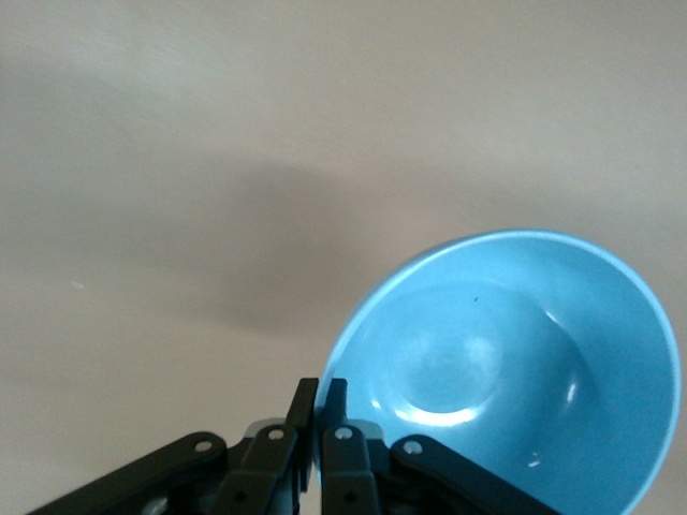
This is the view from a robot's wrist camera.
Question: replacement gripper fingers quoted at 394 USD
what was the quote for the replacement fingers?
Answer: 394 USD

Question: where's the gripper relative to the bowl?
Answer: at its left rim, fingers gripping the edge

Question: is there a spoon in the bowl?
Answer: no, no spoon in it

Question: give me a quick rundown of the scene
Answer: A black two-finger gripper is at the rim of a shiny light blue bowl on the right side of the view. Behind them is a plain beige-grey surface with a soft shadow on it. Nothing else stands out.

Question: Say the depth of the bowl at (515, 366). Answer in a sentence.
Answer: The bowl at (515, 366) sits about 199 mm away.

